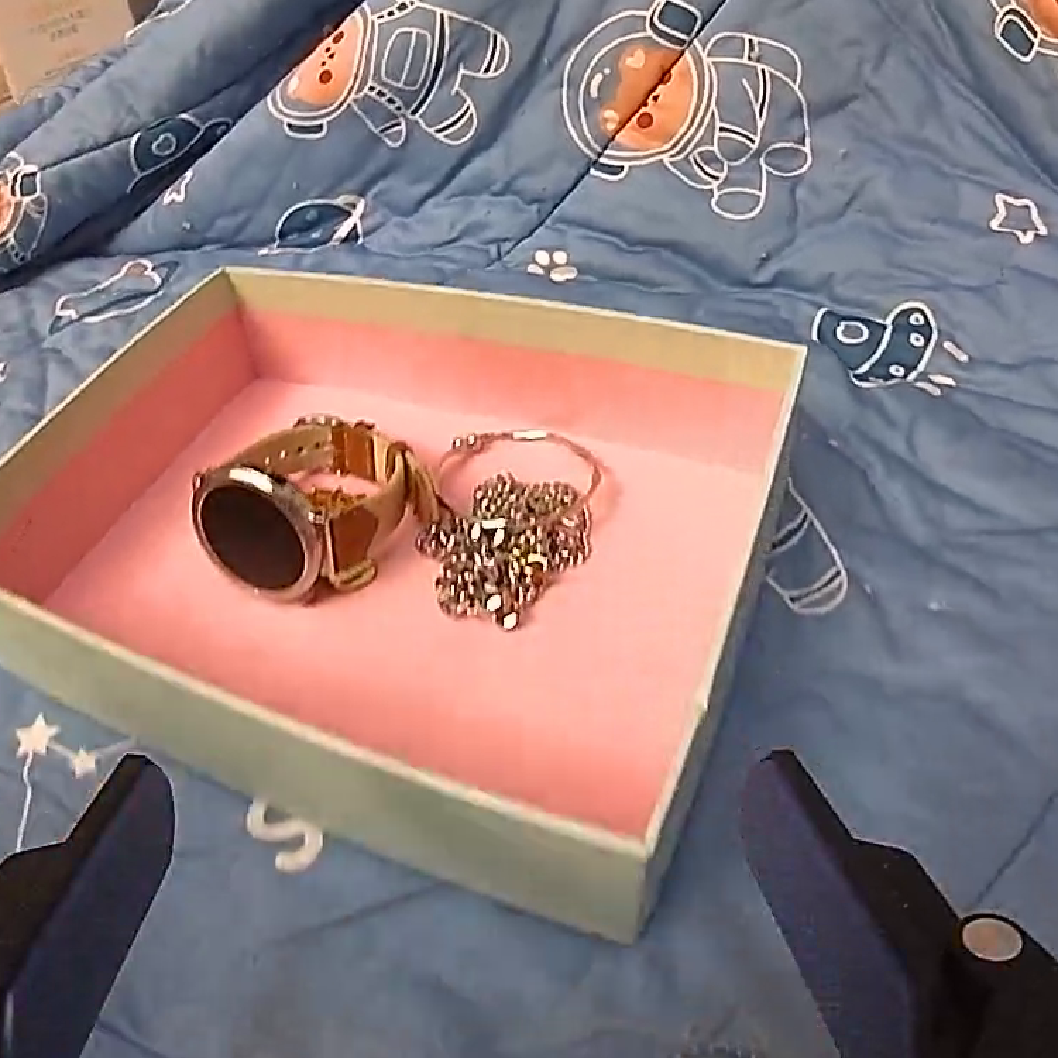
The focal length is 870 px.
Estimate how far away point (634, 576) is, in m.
0.232
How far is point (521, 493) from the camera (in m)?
0.250
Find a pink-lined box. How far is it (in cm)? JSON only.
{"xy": [522, 765], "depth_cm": 19.6}
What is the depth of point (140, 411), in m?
0.272
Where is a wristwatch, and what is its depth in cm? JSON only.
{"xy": [295, 542], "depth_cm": 22.4}
